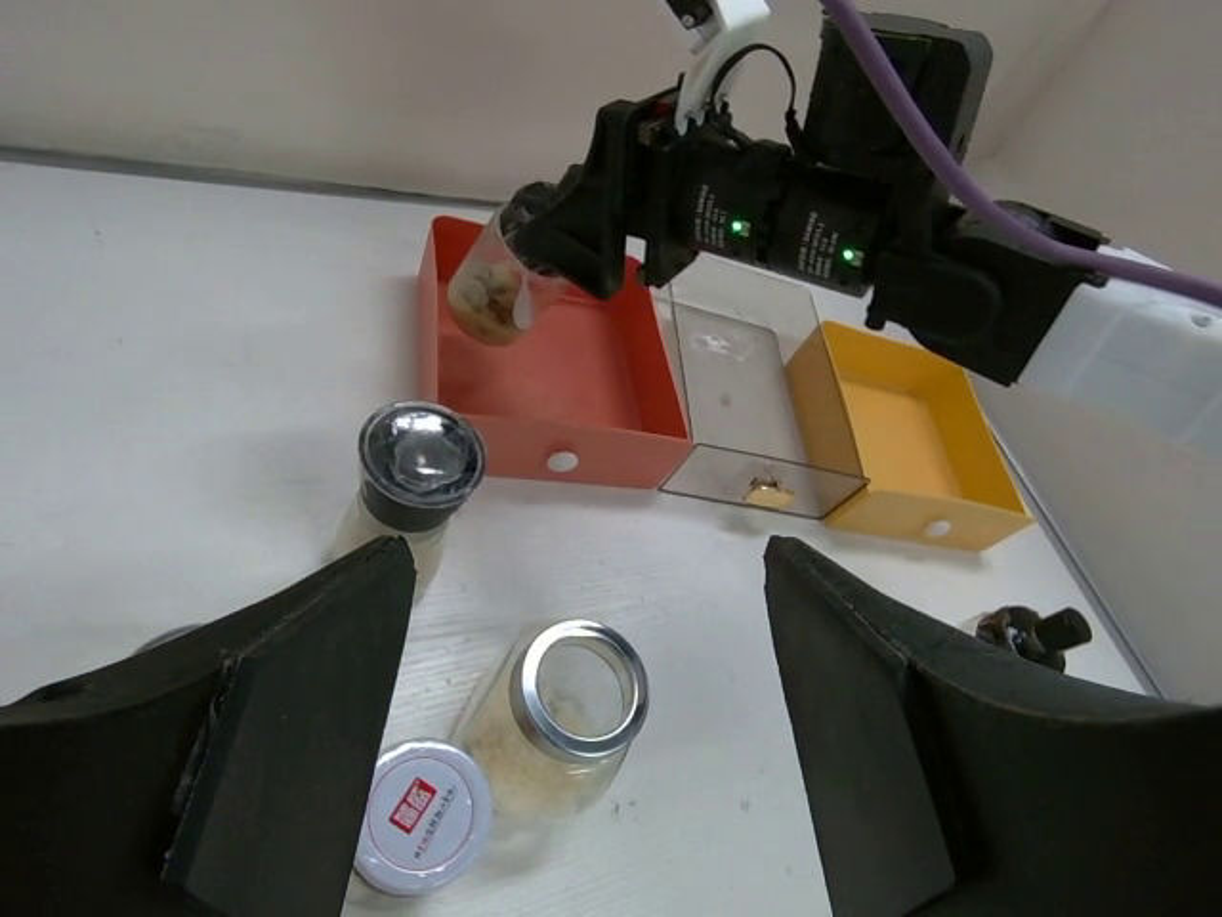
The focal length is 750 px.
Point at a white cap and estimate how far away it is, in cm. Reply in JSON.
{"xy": [426, 826], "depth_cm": 30.4}
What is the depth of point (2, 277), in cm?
45.7
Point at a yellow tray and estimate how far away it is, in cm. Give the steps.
Pixel: (919, 438)
Edges: (840, 324), (939, 545)
Span in pixels = √((939 − 840)² + (545 − 324)²) = 242 px
True span ≈ 22.4 cm
Depth = focal length × true span ÷ span in pixels = 750 × 22.4 ÷ 242 = 69.4 cm
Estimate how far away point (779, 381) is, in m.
0.717
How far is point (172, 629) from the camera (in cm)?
38.9
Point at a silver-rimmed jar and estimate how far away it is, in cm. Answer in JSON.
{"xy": [548, 726], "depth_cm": 33.9}
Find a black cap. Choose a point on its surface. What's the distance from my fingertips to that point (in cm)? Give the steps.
Where the fingertips would meet: at (586, 551), depth ≈ 14.9 cm
Black cap: at (422, 453), depth ≈ 35.8 cm
Ahead = object depth − fingertip depth = 35.8 − 14.9 = 20.9 cm
Right of the fingertips ≈ -8.7 cm
Down from the fingertips ≈ -2.4 cm
Total distance = √(ahead² + right² + down²) = √(20.9² + (-8.7)² + (-2.4)²) = 22.8 cm
